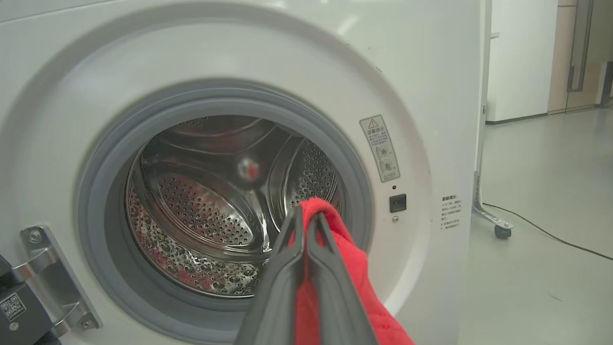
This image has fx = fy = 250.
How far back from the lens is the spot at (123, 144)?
Measured from the camera, the spot at (123, 144) is 232 millimeters away.
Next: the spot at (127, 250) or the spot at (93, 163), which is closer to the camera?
Looking at the spot at (127, 250) and the spot at (93, 163), what sits nearer the lens is the spot at (93, 163).
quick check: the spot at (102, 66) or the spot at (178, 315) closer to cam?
Between the spot at (102, 66) and the spot at (178, 315), the one more in the foreground is the spot at (102, 66).
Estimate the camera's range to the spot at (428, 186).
From the viewpoint of this photo, the spot at (428, 186) is 275 millimeters away.
